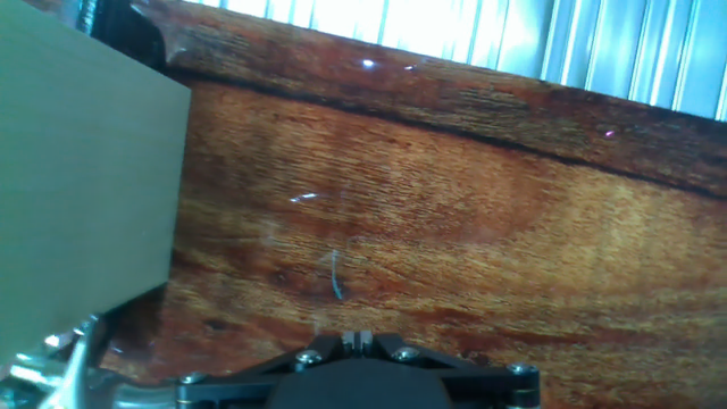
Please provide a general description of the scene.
The image shows a glossy brown wooden surface viewed from above, with a ridged, silvery material beyond its upper edge. A pale greyish-green object with flat sides occupies the left side, near some shiny metallic parts. A dark gripper with visible screws extends into view at the bottom.
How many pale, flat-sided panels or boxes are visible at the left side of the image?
One
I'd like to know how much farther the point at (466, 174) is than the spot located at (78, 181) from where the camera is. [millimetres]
157 mm
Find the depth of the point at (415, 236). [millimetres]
447 mm
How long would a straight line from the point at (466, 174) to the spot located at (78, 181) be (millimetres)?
293 mm
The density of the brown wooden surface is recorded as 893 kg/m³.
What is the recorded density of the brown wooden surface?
The recorded density of the brown wooden surface is 893 kg/m³.
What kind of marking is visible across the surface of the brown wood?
The wood displays a streaky grain of darker and lighter brown lines.
